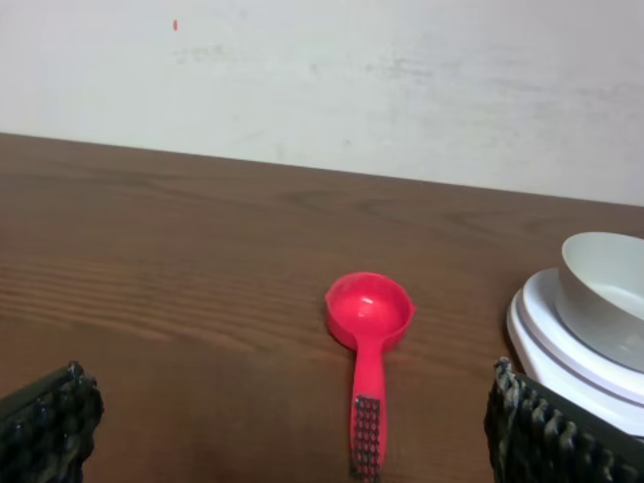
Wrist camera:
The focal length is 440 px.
**Question:** i need the depth for pixel (x=471, y=361)
Answer in a sentence.
**Answer:** The depth is 336mm.

**Question:** I need to know which of pixel (x=4, y=126) and pixel (x=278, y=428) is farther from the camera. Tell me briefly.
**Answer:** Pixel (x=4, y=126).

**Question:** Could you estimate how far pixel (x=557, y=85) is from the camera? Answer in a sentence.
**Answer:** It's roughly 550mm from the lens.

